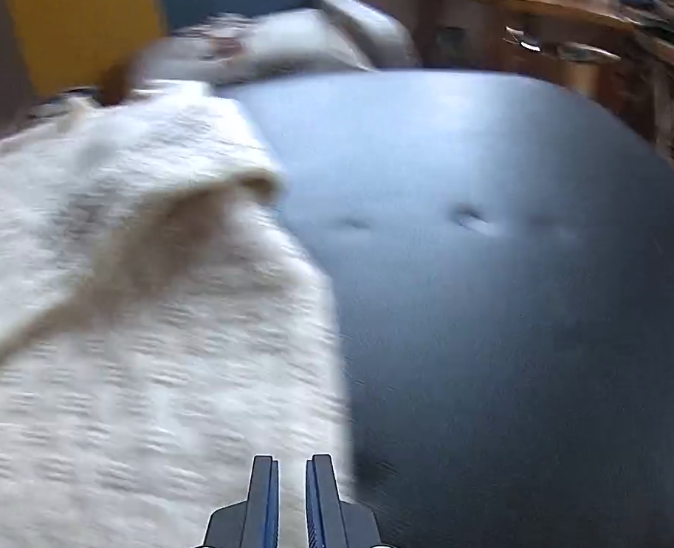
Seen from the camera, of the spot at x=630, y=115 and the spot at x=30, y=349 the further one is the spot at x=630, y=115.
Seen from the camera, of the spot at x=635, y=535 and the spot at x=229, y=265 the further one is the spot at x=229, y=265.
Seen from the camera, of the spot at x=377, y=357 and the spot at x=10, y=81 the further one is the spot at x=10, y=81.
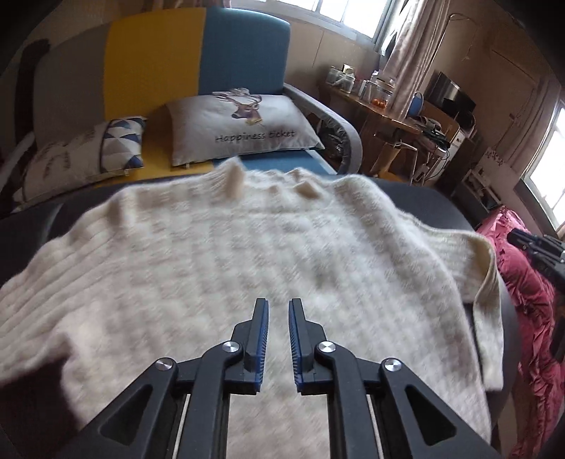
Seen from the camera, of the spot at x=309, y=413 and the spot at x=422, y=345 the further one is the spot at x=422, y=345.
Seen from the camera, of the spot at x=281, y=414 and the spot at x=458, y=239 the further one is the spot at x=458, y=239.
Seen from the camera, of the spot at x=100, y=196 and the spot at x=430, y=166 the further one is the spot at x=430, y=166.
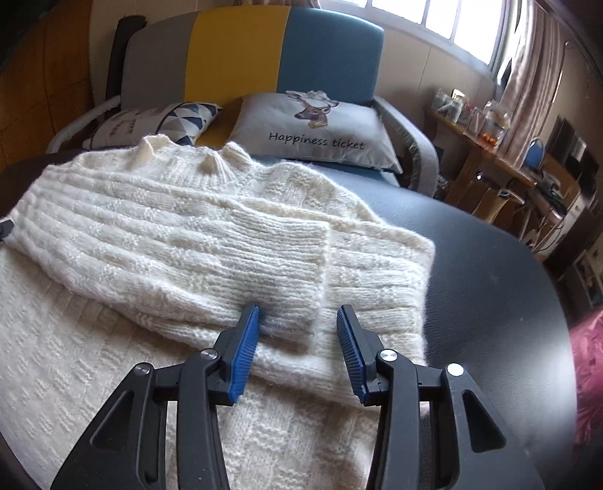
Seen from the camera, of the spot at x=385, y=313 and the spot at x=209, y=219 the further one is the spot at x=209, y=219.
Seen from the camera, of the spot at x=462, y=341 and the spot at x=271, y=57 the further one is the spot at x=271, y=57.
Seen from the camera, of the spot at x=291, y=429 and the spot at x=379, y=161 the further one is the spot at x=379, y=161.
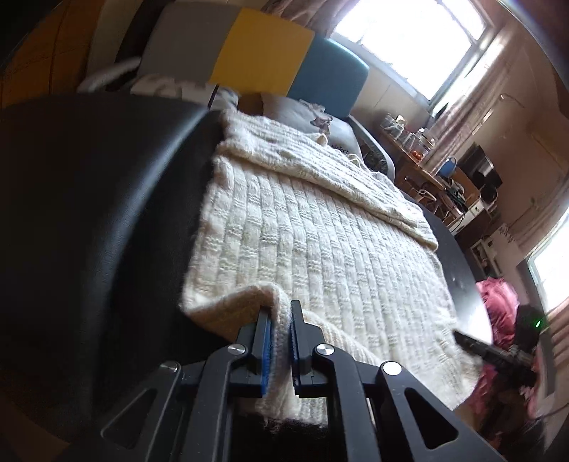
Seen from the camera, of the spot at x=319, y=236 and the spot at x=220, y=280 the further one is the spot at x=319, y=236.
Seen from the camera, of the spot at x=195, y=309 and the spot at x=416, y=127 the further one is the spot at x=416, y=127.
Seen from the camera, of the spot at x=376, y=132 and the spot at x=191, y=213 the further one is the spot at x=376, y=132.
